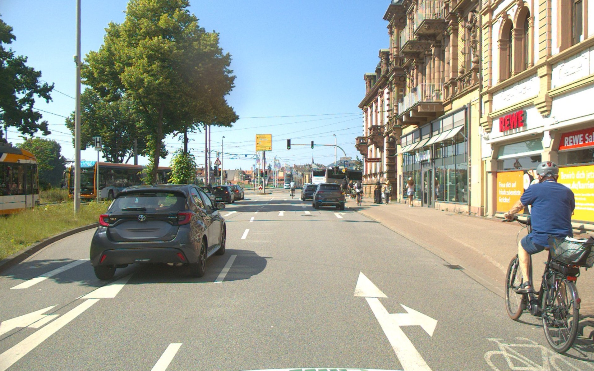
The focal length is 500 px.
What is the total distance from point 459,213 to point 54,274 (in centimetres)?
1811

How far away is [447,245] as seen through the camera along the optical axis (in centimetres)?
1280

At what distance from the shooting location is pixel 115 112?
6637 cm

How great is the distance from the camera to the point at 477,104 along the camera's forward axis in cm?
2212

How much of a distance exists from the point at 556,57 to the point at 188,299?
44.7 ft

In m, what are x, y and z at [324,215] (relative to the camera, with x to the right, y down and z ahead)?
(1.32, 1.35, 23.96)

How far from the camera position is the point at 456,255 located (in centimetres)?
1115

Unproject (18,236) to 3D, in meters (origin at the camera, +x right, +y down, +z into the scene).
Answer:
(-7.17, 1.26, 13.00)

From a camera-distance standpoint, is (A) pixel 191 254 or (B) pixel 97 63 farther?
(B) pixel 97 63

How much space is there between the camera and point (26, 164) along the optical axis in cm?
2476

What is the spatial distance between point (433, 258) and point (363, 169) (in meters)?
47.7

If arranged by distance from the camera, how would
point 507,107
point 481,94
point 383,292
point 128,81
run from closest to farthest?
1. point 383,292
2. point 507,107
3. point 481,94
4. point 128,81

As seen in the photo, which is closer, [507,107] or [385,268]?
[385,268]

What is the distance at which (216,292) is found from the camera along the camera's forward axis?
23.4 ft

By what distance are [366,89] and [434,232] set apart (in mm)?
42213

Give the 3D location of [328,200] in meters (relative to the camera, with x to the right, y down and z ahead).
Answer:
(1.82, 0.83, 29.45)

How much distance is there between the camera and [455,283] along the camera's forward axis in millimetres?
7970

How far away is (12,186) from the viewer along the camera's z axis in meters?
23.7

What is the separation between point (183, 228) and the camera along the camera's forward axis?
746 cm

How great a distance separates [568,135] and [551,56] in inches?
94.1

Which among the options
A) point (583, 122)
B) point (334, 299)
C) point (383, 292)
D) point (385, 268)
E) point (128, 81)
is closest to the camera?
point (334, 299)

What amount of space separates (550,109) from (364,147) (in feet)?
128

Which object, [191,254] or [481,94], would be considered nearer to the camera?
[191,254]
